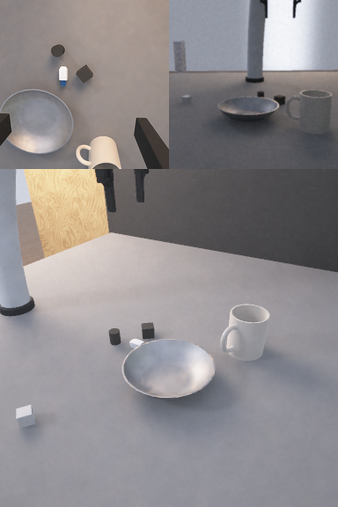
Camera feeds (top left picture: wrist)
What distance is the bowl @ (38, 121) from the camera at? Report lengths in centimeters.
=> 42.4 centimeters.
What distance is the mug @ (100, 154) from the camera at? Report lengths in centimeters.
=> 37.3 centimeters.
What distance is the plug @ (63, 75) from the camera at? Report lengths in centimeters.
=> 37.4 centimeters.
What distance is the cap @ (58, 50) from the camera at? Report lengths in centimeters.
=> 34.1 centimeters.
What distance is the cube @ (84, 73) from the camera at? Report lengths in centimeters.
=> 35.7 centimeters.
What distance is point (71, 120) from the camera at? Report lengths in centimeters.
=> 38.6 centimeters.
